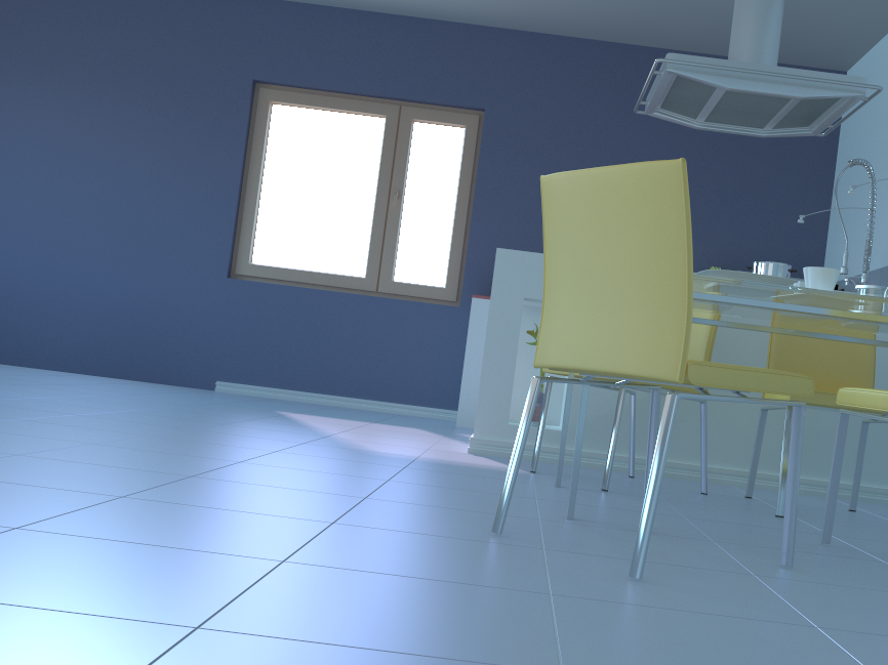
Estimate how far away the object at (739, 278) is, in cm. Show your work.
Edge pixels: (693, 277), (798, 280)
Physical span ≈ 25.3 cm
Span in pixels = √((798 − 693)² + (280 − 277)²) = 105 px
Focal length ≈ 910 px
Distance = focal length × physical span / span in pixels = 910 × 25.3 / 105 = 219.3 cm
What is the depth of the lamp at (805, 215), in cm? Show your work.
Edge pixels: (797, 221), (868, 207)
Physical span ≈ 40.2 cm
Span in pixels = √((868 − 797)² + (221 − 207)²) = 72 px
Distance = focal length × physical span / span in pixels = 910 × 40.2 / 72 = 508.1 cm
